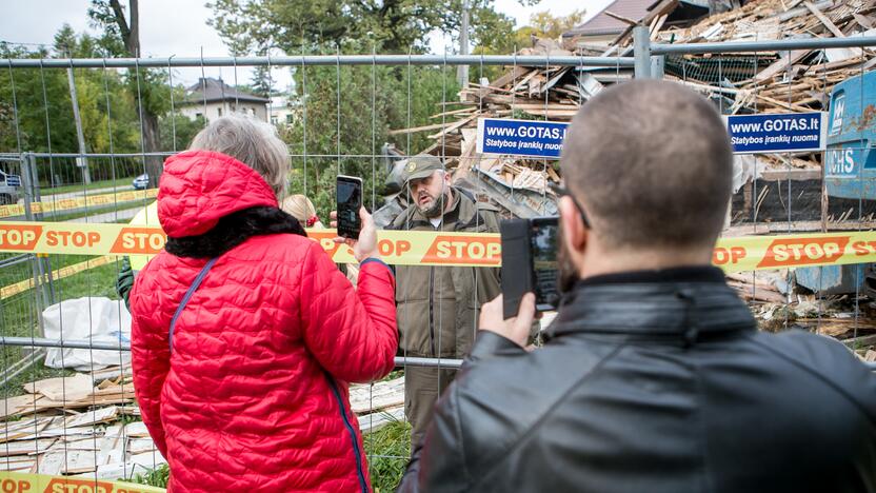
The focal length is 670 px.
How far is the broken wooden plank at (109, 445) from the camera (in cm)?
504.1
